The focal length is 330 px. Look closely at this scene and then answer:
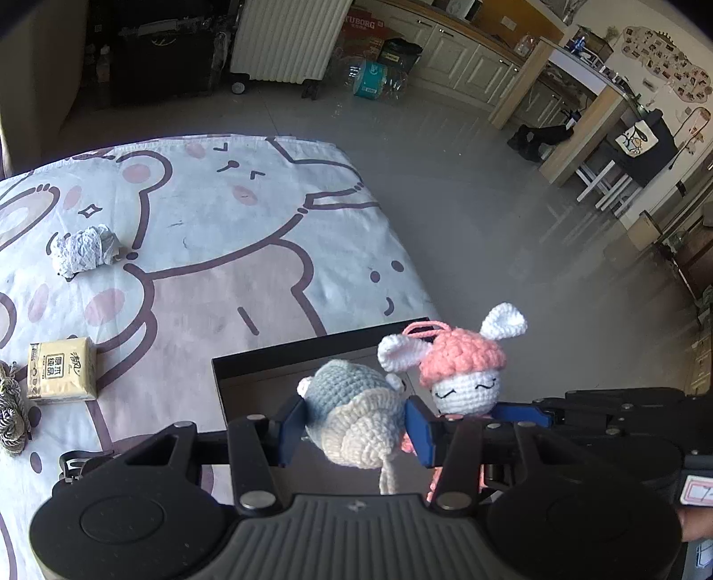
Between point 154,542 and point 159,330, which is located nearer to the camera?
point 154,542

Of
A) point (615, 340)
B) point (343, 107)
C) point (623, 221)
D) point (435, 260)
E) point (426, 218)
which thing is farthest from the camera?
point (623, 221)

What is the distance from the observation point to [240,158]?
44.5cm

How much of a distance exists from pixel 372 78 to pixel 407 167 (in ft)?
1.724

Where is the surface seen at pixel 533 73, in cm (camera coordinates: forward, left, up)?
(133.3, -106.2, 149.6)

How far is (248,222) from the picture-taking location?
15.23 inches

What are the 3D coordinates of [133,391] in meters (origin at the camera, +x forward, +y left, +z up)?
(0.246, 0.198, -0.059)

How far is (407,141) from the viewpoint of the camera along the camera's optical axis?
3.510ft

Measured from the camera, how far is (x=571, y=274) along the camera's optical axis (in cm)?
101.8

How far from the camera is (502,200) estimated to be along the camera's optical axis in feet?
3.596

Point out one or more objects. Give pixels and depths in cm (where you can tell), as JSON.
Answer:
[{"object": "pink-capped crochet bunny", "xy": [461, 373], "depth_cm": 17.8}, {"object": "grey-and-cream crochet toy", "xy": [354, 417], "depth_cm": 13.0}, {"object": "black box", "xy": [268, 364], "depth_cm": 26.5}, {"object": "crumpled paper wad", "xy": [83, 253], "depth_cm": 25.3}, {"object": "bed", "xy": [223, 250], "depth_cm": 35.3}, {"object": "tissue pack", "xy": [61, 369]}]

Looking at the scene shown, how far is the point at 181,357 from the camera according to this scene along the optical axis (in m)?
0.278

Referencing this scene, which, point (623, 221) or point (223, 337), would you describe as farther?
point (623, 221)

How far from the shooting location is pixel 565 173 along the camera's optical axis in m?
1.455

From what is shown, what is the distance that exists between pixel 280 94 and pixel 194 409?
1.168 m

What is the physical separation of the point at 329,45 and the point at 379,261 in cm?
97.9

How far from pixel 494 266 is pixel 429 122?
875mm

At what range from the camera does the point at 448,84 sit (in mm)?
1602
